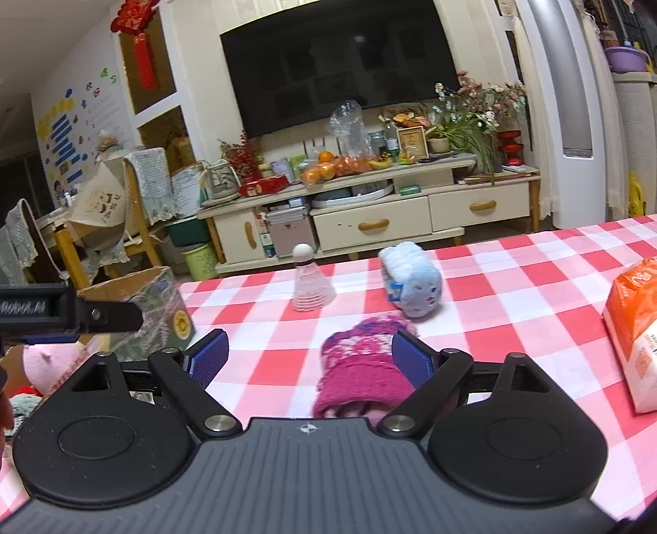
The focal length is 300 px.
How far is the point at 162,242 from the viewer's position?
6.157 feet

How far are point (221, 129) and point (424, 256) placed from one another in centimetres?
168.2

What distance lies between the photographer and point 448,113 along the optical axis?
4.308 feet

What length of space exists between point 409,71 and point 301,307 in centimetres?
146.4

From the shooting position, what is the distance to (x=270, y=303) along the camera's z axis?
429mm

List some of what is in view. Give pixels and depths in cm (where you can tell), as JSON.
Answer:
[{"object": "shuttlecock", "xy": [310, 288], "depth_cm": 38.1}, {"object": "red-and-white checked cloth", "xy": [513, 312], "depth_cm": 26.4}, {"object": "magenta knitted glove", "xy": [361, 370], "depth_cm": 18.4}, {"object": "light blue soft roll", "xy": [411, 284], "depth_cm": 28.6}, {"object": "orange-and-white packet", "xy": [637, 329]}]

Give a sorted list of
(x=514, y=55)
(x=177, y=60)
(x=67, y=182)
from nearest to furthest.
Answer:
1. (x=514, y=55)
2. (x=177, y=60)
3. (x=67, y=182)

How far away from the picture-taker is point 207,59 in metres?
1.489

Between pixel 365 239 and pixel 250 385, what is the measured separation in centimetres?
120.1

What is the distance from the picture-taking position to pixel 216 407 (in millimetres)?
62

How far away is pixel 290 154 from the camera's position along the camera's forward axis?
1.633m

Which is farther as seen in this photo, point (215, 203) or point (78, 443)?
point (215, 203)

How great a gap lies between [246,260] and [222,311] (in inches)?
47.12

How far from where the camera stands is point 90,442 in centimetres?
4.1

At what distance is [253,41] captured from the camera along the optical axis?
135.3cm

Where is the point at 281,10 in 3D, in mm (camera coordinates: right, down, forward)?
(-150, -1372, 1255)

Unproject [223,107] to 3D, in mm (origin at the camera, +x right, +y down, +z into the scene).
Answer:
(-503, -905, 1601)

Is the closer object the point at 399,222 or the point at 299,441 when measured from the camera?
the point at 299,441
